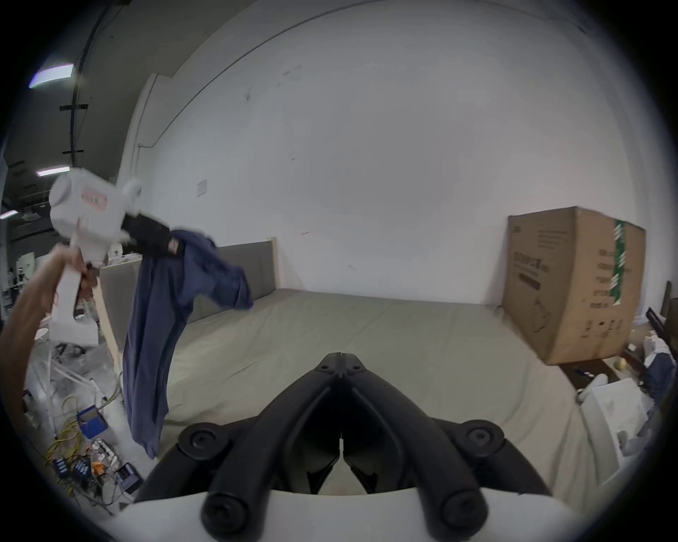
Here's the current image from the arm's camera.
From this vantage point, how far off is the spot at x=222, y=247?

1024mm.

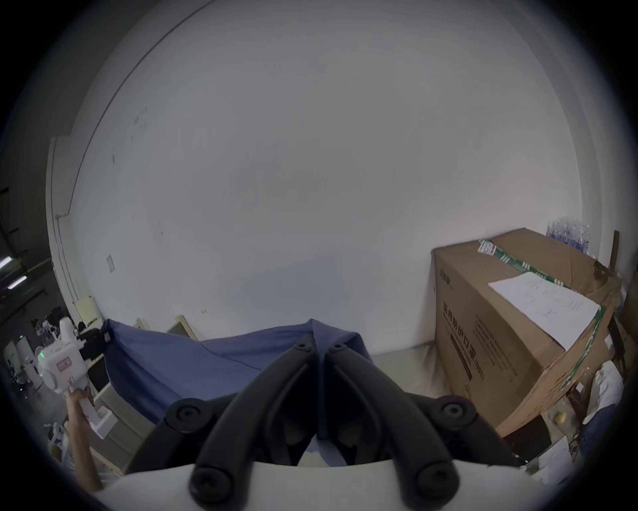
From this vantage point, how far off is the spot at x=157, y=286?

990mm.

